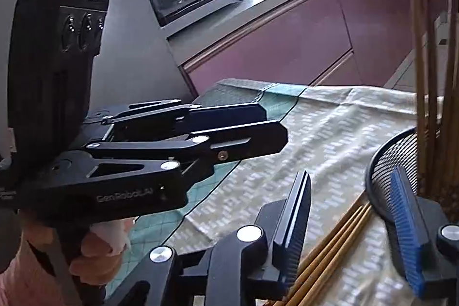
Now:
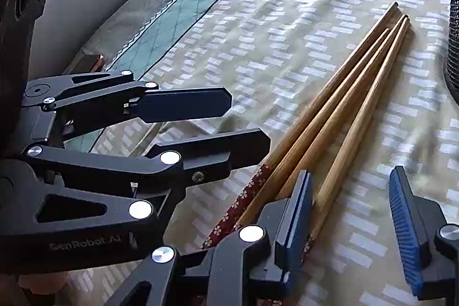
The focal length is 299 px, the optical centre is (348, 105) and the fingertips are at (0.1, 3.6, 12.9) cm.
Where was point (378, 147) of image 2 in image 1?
[339, 290]
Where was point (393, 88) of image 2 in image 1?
[354, 253]
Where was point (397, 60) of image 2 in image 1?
[361, 233]
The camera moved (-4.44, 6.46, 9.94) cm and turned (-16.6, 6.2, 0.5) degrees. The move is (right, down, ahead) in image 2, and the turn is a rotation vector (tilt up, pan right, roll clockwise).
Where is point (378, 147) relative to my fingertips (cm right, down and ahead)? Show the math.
Match in image 1: (339, 290)
Lens distortion: large, but it has little effect on this depth
With the camera's turn undone = (339, 290) rotated by (16.6, -6.2, -0.5) degrees = (310, 187)
Shift in x = 310 - 378 = -68 px
Pixels from centre = 310 - 348 = -38 px
Depth = (focal length × move right - pixels from centre × move ahead) / shift = (299 × (-4.44) - (-38) × 9.94) / (-68) = (-1327.56 - (-377.72)) / (-68) = -949.84 / (-68) = 14.0 cm
Right of the camera = (x - centre x) × depth / focal length = (378 - 348) × 14.0 / 299 = 1.4 cm
Down from the camera = (y - centre y) × depth / focal length = (147 - 105) × 14.0 / 299 = 2.0 cm
From the fingertips = (right, down, depth) - fingertips = (1.4, 2.0, 14.0) - (0.1, 3.6, 12.9) = (1.3, -1.6, 1.1) cm
Between the fingers? maybe
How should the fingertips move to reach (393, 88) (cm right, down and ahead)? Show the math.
Match in image 1: (354, 253)
Lens distortion: large, but it has little effect on this depth
With the camera's turn undone = (354, 253) rotated by (16.6, -6.2, -0.5) degrees = (323, 157)
Shift in x = 323 - 393 = -70 px
Pixels from centre = 323 - 348 = -25 px
Depth = (focal length × move right - pixels from centre × move ahead) / shift = (299 × (-4.44) - (-25) × 9.94) / (-70) = (-1327.56 - (-248.5)) / (-70) = -1079.06 / (-70) = 15.4 cm
Right of the camera = (x - centre x) × depth / focal length = (393 - 348) × 15.4 / 299 = 2.3 cm
Down from the camera = (y - centre y) × depth / focal length = (88 - 105) × 15.4 / 299 = -0.9 cm
From the fingertips = (right, down, depth) - fingertips = (2.3, -0.9, 15.4) - (0.1, 3.6, 12.9) = (2.2, -4.5, 2.5) cm
Between the fingers? no
